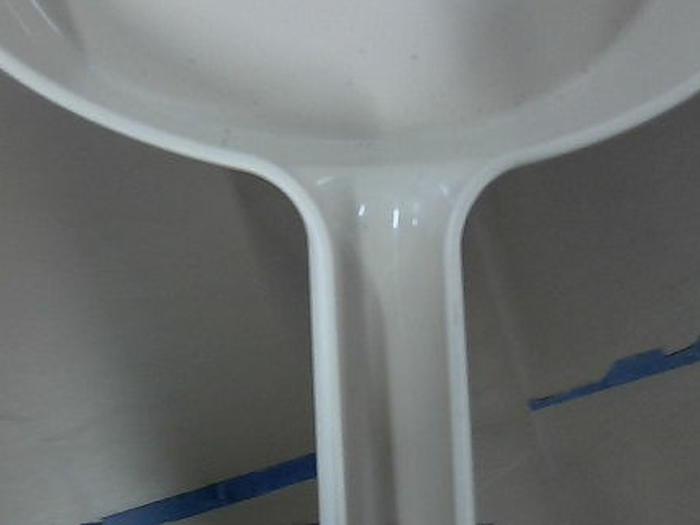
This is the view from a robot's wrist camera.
Need to know the nearer one: the surface at (47, 182) or the surface at (655, 79).
the surface at (655, 79)
What's the z-distance of the surface at (384, 143) from the camera (mm)?
181 mm
In this image, is the surface at (649, 453) over 200 mm away from the camera?
yes
What distance is the surface at (543, 406) from the camera at (mm)?
307 mm
does the surface at (34, 100) sit closer to the lens than the surface at (352, 161) does
no
distance the surface at (649, 453) and the surface at (34, 100)
Use mm.
284 mm
